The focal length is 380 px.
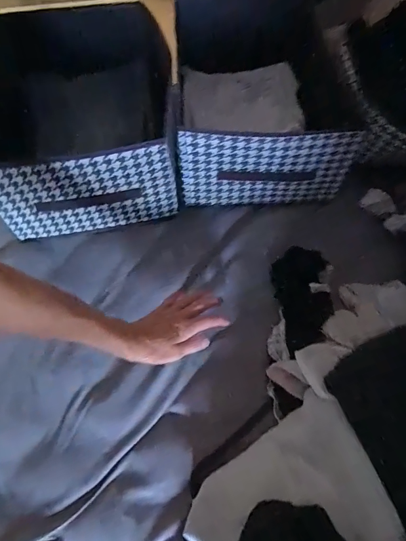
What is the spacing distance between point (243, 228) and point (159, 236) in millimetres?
155

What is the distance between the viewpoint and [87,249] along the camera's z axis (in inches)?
26.61

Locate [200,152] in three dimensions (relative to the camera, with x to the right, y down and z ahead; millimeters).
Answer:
(-4, -186, 579)

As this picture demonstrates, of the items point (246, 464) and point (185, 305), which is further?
point (185, 305)

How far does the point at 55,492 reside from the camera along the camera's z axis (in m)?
0.514

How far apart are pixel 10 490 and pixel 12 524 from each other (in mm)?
38

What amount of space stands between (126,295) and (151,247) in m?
0.098

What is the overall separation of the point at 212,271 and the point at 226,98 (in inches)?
17.12

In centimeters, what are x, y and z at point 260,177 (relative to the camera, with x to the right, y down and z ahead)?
(9.9, -16.0, 63.4)

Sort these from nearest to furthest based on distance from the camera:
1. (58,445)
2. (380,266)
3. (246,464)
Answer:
(246,464) < (58,445) < (380,266)

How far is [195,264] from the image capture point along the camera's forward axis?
0.663 m

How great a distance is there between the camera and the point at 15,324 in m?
0.383

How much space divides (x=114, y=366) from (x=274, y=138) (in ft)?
1.369

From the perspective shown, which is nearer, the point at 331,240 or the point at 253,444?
the point at 253,444

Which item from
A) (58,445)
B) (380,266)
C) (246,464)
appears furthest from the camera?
(380,266)

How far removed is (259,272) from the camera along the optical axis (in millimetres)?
641

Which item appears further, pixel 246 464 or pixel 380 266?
pixel 380 266

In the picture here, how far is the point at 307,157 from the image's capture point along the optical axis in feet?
1.924

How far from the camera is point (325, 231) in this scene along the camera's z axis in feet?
2.183

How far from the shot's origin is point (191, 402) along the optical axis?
22.39 inches

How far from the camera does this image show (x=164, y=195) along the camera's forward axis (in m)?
0.643

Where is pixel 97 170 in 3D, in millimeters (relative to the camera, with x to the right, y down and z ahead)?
(-157, -150, 556)

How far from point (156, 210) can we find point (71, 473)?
0.418 metres
